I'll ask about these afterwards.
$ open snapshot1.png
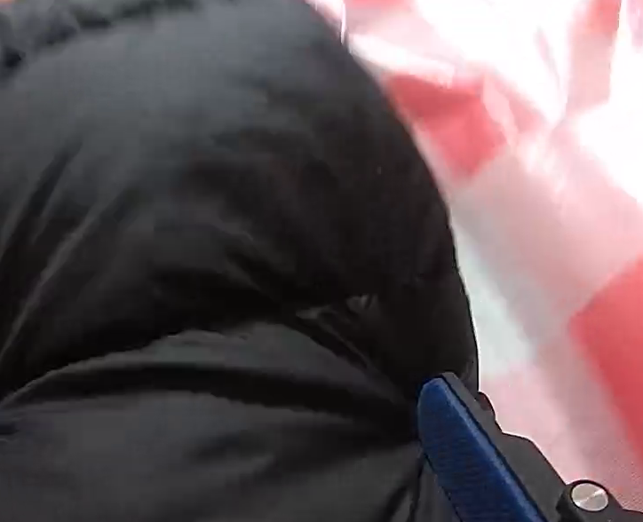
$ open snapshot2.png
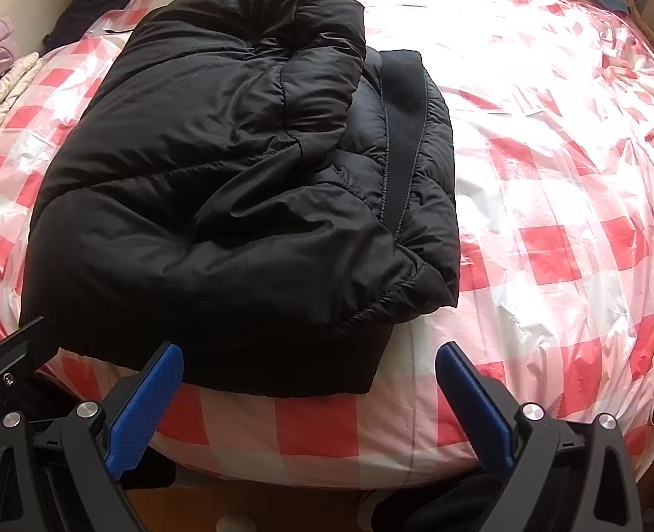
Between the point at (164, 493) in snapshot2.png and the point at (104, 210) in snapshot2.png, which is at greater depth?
point at (164, 493) in snapshot2.png
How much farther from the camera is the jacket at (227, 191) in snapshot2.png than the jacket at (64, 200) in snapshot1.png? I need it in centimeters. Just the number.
2.0
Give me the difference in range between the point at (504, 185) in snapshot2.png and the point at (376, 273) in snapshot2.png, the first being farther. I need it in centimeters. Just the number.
12.6
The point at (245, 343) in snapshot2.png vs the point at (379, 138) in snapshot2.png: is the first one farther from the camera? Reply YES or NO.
NO
